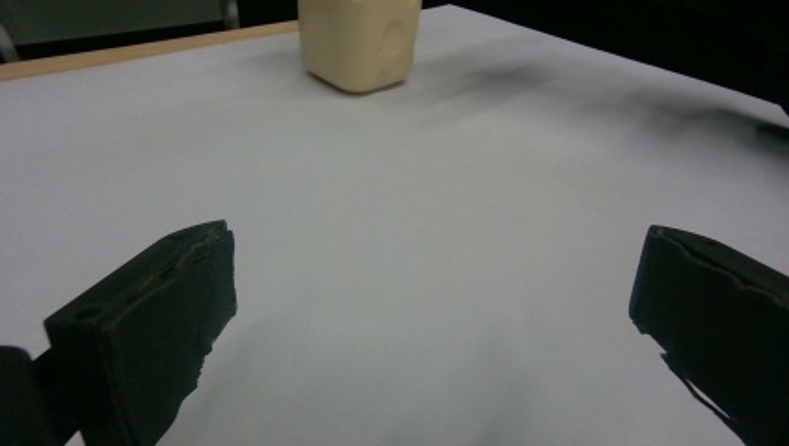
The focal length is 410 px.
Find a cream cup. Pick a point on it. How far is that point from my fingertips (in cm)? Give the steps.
Where the fingertips would meet: pixel (429, 250), depth ≈ 11.4 cm
Cream cup: pixel (360, 41), depth ≈ 31.7 cm
Ahead = object depth - fingertip depth = 31.7 - 11.4 = 20.3 cm
Right of the fingertips ≈ -3.7 cm
Down from the fingertips ≈ -15.0 cm
Distance = √(ahead² + right² + down²) = √(20.3² + (-3.7)² + (-15.0)²) = 25.5 cm
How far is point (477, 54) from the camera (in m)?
0.471
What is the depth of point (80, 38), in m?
1.390
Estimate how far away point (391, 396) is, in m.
0.152
